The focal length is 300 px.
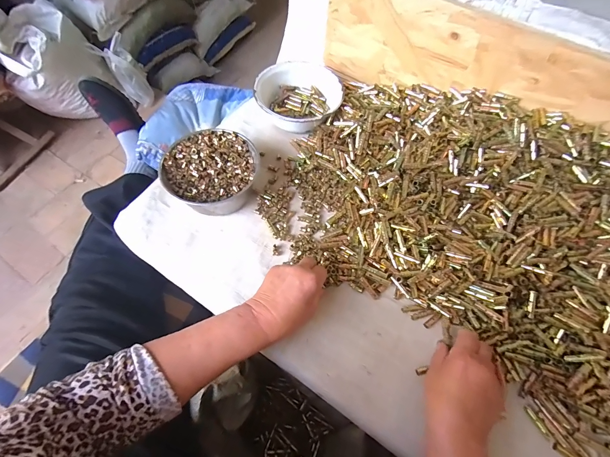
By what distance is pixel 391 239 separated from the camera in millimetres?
489

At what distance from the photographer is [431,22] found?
50.9 centimetres

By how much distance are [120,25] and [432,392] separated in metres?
1.563

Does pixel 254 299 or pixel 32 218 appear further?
pixel 32 218

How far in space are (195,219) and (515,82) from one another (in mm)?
590

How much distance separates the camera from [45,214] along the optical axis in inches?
38.86

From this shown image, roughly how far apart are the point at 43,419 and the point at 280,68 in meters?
0.659

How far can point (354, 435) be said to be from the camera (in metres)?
0.485

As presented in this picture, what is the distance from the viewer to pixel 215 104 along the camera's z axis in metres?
0.842

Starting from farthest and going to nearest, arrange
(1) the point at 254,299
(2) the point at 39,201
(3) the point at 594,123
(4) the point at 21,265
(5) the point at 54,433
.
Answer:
(2) the point at 39,201, (4) the point at 21,265, (3) the point at 594,123, (1) the point at 254,299, (5) the point at 54,433

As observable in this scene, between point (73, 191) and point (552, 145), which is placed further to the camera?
point (73, 191)

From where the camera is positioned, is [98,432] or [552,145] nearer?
[98,432]

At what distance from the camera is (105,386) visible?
0.945ft

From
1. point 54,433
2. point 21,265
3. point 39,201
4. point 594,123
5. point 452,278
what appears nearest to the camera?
point 54,433

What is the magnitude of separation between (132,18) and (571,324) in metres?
1.654

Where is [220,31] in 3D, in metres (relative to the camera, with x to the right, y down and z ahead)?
(-0.449, -1.046, 1.568)

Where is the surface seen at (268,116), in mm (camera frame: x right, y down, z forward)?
(-78, -240, 635)

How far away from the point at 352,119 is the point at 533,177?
12.97 inches

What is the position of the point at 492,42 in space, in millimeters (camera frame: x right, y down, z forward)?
(307, -304, 485)

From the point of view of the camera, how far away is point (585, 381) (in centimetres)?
38.0

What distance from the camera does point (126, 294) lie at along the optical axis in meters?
0.510

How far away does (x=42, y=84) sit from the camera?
100.5 centimetres

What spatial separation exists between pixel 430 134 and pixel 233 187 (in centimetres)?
37.0
